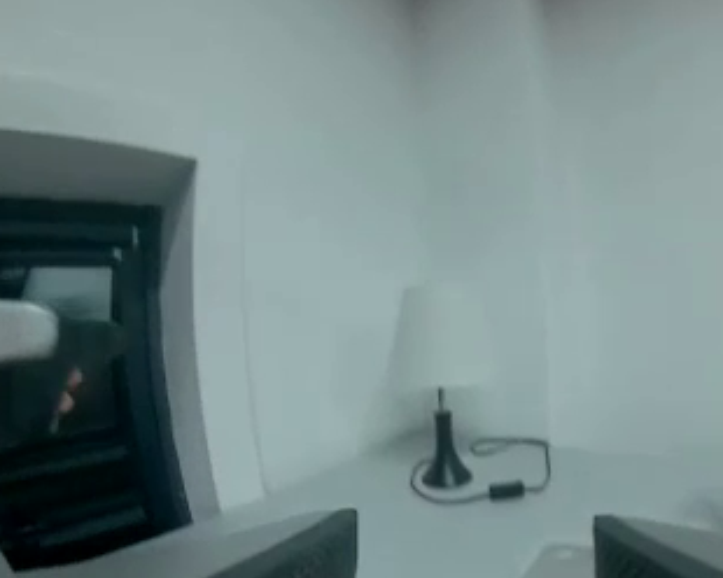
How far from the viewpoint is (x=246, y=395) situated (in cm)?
65.6

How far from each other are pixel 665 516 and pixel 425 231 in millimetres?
898

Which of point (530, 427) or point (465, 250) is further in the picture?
point (465, 250)

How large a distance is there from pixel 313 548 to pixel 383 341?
846 millimetres

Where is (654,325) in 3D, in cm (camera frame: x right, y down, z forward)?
(74.4, 7.1, 69.0)

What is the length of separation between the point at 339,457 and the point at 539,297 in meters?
0.603

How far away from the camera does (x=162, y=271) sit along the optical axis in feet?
2.680

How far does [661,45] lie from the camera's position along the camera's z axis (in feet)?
2.247

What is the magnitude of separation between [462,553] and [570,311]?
688 millimetres

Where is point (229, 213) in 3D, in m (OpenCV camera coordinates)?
(-0.251, -0.144, 0.689)

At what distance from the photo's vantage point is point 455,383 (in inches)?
20.57

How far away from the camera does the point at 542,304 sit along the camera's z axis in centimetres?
73.0

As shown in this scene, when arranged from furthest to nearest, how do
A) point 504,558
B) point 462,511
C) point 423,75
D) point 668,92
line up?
1. point 423,75
2. point 668,92
3. point 462,511
4. point 504,558

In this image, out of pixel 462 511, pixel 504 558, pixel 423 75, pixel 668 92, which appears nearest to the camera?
pixel 504 558

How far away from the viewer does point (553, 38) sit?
3.100 ft

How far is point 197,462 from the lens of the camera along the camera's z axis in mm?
652

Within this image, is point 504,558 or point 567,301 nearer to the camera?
point 504,558

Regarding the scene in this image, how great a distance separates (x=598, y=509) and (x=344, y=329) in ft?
2.114

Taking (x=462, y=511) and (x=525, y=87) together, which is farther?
(x=525, y=87)

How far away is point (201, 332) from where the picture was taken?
0.625m

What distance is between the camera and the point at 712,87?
1.910ft

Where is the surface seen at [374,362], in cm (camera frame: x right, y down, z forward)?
(2.8, 18.4, 87.8)

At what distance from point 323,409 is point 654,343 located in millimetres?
853
